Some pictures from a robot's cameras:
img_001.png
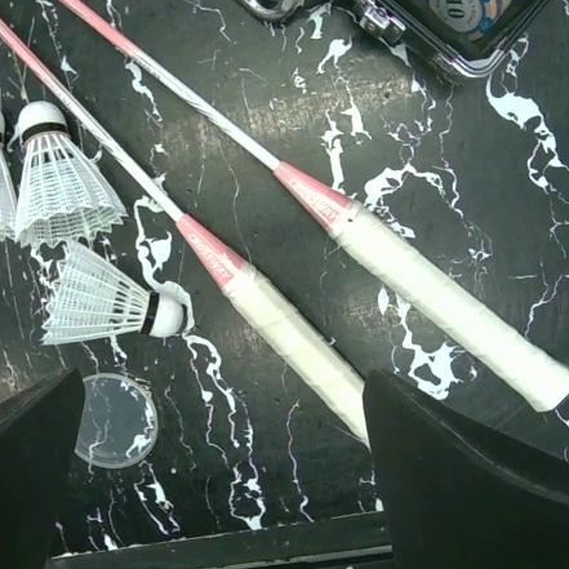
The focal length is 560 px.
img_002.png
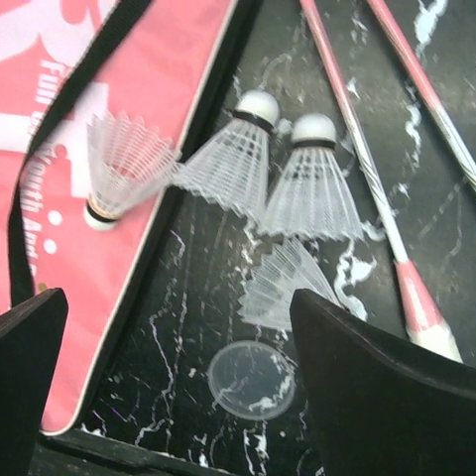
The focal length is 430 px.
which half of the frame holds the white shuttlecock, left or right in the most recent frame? Right.
